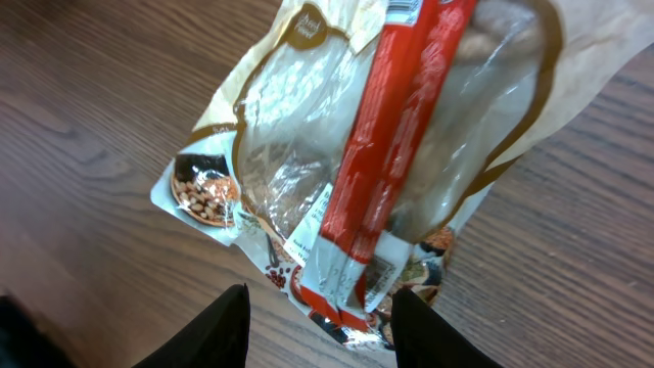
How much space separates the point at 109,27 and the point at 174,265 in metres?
0.169

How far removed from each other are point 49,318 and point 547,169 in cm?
40.7

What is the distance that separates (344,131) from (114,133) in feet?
0.611

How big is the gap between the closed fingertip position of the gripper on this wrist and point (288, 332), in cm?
11.6

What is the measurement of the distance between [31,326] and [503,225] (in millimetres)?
415

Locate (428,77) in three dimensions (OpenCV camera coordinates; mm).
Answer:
(35, -35, 109)

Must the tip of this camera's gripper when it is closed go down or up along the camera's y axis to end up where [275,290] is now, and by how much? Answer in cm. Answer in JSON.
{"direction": "down", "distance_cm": 2.9}

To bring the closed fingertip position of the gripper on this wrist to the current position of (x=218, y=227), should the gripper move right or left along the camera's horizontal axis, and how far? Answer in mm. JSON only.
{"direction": "left", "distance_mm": 54}

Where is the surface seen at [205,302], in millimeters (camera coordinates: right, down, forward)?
(-79, 80, 220)

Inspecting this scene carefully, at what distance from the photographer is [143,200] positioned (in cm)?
23.3

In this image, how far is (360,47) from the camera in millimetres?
134

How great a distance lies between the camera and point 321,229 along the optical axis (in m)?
0.132

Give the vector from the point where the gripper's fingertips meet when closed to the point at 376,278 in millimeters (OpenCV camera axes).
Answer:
(22, 5, 41)

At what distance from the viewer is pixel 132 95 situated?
22.4 cm

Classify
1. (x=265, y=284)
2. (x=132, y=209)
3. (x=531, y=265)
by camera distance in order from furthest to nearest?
(x=132, y=209) > (x=265, y=284) > (x=531, y=265)

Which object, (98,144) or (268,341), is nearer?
(268,341)

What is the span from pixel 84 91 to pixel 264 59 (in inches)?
6.71

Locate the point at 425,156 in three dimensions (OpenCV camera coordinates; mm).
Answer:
(38, -10, 124)

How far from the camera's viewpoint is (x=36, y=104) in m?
0.270

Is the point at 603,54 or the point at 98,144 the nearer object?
the point at 603,54

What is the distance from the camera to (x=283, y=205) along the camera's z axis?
149 mm

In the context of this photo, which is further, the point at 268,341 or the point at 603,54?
the point at 268,341

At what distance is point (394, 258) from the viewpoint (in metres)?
0.134

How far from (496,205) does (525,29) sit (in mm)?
70

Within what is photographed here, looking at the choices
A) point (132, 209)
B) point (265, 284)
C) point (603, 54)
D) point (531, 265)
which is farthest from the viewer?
point (132, 209)

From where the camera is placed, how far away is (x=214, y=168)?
17.1 cm

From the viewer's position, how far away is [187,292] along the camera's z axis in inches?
8.91
